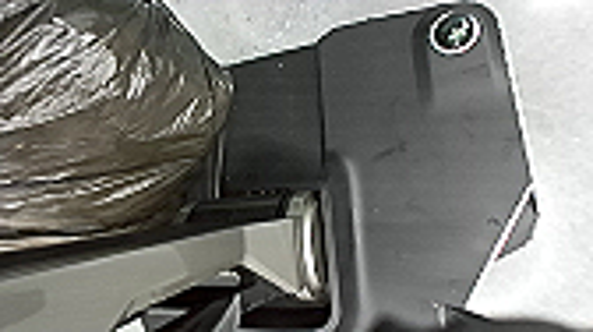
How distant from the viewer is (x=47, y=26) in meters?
0.213

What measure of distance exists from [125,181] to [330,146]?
0.251 metres

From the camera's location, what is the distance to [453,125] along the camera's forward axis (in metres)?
0.386

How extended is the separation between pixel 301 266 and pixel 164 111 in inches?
7.88

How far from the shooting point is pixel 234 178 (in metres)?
0.518

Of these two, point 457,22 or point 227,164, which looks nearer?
point 457,22

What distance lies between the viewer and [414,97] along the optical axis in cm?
40.6

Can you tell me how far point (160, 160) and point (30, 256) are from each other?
0.497ft

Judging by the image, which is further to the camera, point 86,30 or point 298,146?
point 298,146

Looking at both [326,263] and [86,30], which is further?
[326,263]

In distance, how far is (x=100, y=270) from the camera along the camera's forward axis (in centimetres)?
15.1

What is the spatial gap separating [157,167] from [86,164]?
0.055 metres

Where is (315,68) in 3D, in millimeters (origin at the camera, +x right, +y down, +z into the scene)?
(31, -150, 494)

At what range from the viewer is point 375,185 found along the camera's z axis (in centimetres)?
40.2

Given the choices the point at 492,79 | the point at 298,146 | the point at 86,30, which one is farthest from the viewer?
the point at 298,146

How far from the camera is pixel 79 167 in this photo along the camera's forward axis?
0.791 feet

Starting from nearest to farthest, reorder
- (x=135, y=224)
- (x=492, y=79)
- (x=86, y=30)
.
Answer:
1. (x=86, y=30)
2. (x=135, y=224)
3. (x=492, y=79)

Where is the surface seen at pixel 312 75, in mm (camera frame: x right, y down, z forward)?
(26, -140, 496)

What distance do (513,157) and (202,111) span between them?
341mm

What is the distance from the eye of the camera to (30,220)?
231 millimetres

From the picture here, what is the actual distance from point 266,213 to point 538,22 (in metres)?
0.633

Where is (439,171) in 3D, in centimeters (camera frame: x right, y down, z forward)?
(17.2, 0.7, 38.2)

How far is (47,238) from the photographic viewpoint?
0.791 feet
